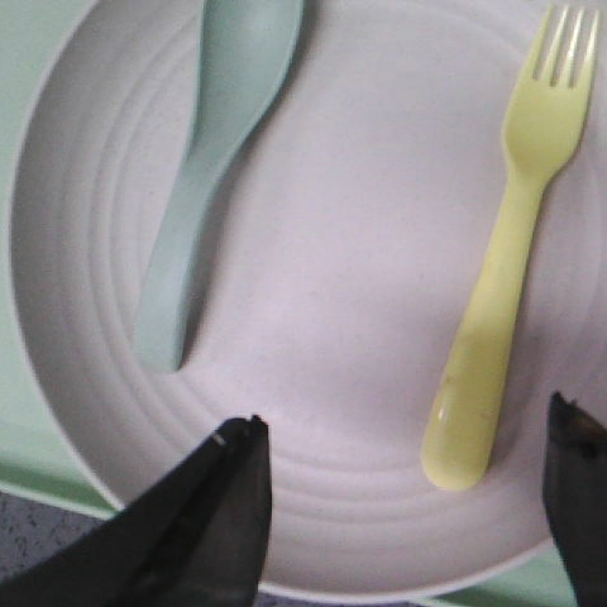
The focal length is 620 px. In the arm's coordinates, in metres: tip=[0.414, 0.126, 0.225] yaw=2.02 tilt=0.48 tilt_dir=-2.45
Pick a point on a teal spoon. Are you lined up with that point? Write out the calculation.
Teal spoon: at (248, 43)
Going straight down, the gripper lands at: (441, 411)
Offset right in the image ≈ -0.060 m
Offset up in the image ≈ 0.127 m
Image right, in the arm's axes = (cos(yaw), sin(yaw)) = (cos(2.02), sin(2.02)) = (-0.434, 0.901)
Image up, in the arm's axes = (-sin(yaw), cos(yaw)) = (-0.901, -0.434)
Move = offset right × image right + offset up × image up = -0.060 × (-0.434, 0.901) + 0.127 × (-0.901, -0.434) = (-0.088, -0.109) m
Target = tip + move = (0.414, 0.126) + (-0.088, -0.109) = (0.326, 0.017) m
Length of the move = √((-0.088)² + (-0.109)²) = 0.140 m
Lined up (within 0.02 m)? 0.140 ≥ 0.02, so no
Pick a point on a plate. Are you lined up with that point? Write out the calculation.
Plate: at (361, 199)
Going straight down, the gripper lands at: (441, 411)
Offset right in the image ≈ -0.025 m
Offset up in the image ≈ 0.074 m
Image right, in the arm's axes = (cos(yaw), sin(yaw)) = (cos(2.02), sin(2.02)) = (-0.434, 0.901)
Image up, in the arm's axes = (-sin(yaw), cos(yaw)) = (-0.901, -0.434)
Move = offset right × image right + offset up × image up = -0.025 × (-0.434, 0.901) + 0.074 × (-0.901, -0.434) = (-0.056, -0.055) m
Target = tip + move = (0.414, 0.126) + (-0.056, -0.055) = (0.358, 0.071) m
Length of the move = √((-0.056)² + (-0.055)²) = 0.078 m
Lined up (within 0.02 m)? 0.078 ≥ 0.02, so no
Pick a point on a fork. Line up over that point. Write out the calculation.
Fork: at (543, 125)
Going straight down, the gripper lands at: (441, 411)
Offset right in the image ≈ 0.038 m
Offset up in the image ≈ 0.095 m
Image right, in the arm's axes = (cos(yaw), sin(yaw)) = (cos(2.02), sin(2.02)) = (-0.434, 0.901)
Image up, in the arm's axes = (-sin(yaw), cos(yaw)) = (-0.901, -0.434)
Move = offset right × image right + offset up × image up = 0.038 × (-0.434, 0.901) + 0.095 × (-0.901, -0.434) = (-0.102, -0.007) m
Target = tip + move = (0.414, 0.126) + (-0.102, -0.007) = (0.312, 0.119) m
Length of the move = √((-0.102)² + (-0.007)²) = 0.102 m
Lined up before the move (within 0.02 m)? 0.102 ≥ 0.02, so no
